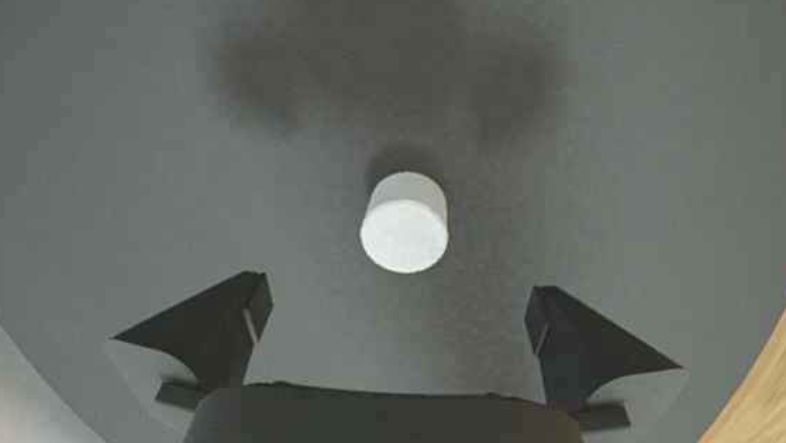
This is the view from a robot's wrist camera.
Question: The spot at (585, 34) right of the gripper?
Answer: yes

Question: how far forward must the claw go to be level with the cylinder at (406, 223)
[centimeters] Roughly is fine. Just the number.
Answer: 4

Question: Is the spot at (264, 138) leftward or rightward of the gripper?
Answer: left

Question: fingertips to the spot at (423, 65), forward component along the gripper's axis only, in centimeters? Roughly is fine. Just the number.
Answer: 6

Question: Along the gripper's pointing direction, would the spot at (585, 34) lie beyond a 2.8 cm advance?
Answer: yes

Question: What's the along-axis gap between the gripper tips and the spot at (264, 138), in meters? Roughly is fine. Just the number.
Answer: 0.07

